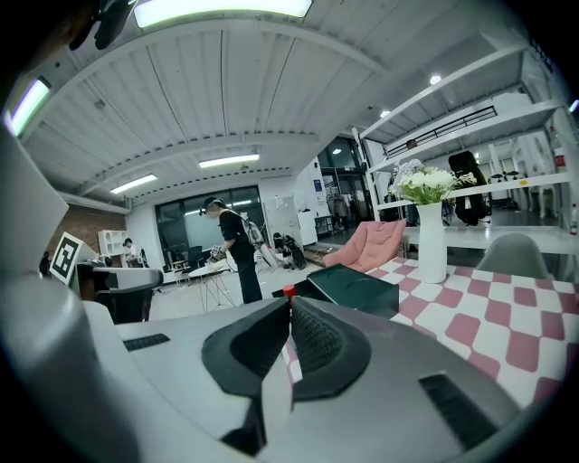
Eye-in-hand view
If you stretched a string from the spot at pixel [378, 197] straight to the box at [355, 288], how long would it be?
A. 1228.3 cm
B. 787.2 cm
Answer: B.
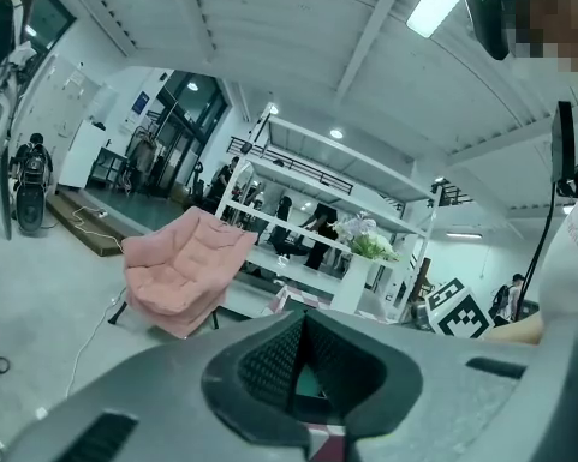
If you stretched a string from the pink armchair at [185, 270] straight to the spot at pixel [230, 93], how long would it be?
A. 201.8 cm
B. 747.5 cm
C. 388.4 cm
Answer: B.
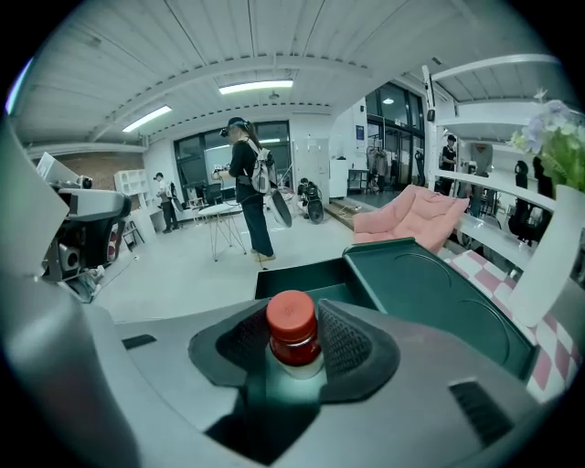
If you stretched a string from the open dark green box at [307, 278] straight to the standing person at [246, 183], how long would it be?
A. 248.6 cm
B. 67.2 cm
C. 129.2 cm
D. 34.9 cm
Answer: C.
